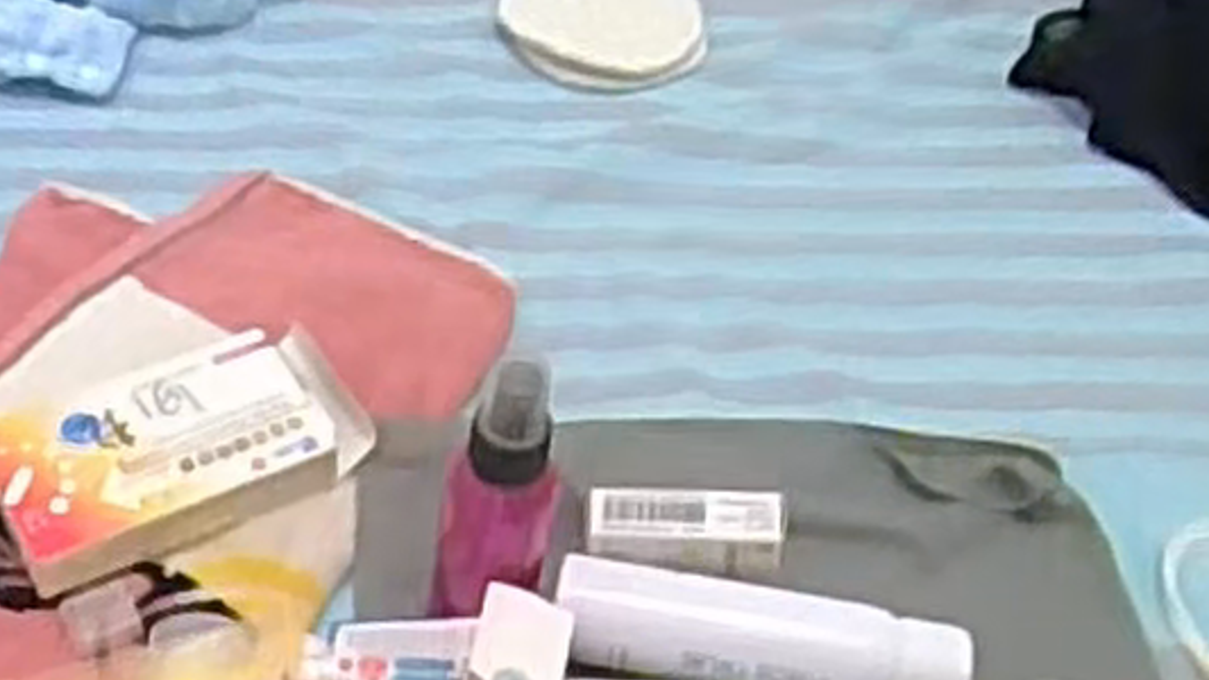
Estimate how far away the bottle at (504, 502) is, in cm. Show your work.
Opposite edges: (507, 359), (478, 612)
Real span ≈ 8.8 cm
Span in pixels = √((507 − 478)² + (612 − 359)²) = 255 px
Focal length ≈ 1770 px
Depth = focal length × real span / span in pixels = 1770 × 8.8 / 255 = 61.1 cm
